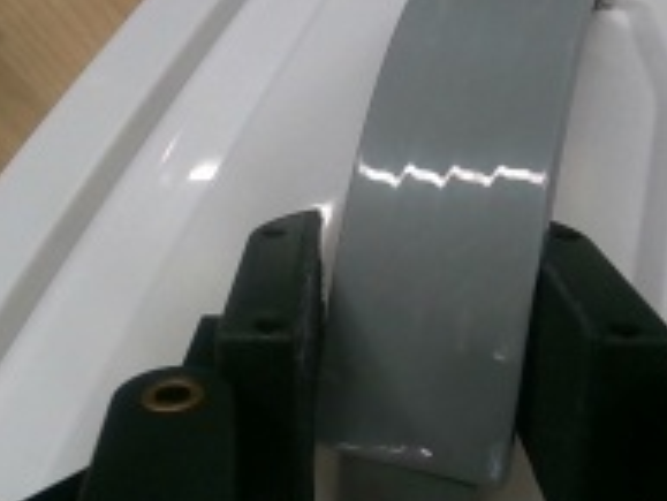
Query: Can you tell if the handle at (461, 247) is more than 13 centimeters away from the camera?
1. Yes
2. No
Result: 2. No
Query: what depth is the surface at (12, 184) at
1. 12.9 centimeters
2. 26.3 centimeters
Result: 1. 12.9 centimeters
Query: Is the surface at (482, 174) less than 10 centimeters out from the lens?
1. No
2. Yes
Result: 2. Yes
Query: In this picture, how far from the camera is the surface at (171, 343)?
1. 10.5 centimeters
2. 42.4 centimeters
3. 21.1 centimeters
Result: 1. 10.5 centimeters
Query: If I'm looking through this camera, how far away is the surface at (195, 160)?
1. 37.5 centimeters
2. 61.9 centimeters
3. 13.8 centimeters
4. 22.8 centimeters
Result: 3. 13.8 centimeters
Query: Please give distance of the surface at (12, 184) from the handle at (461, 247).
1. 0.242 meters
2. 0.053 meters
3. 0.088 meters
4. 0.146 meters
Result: 3. 0.088 meters
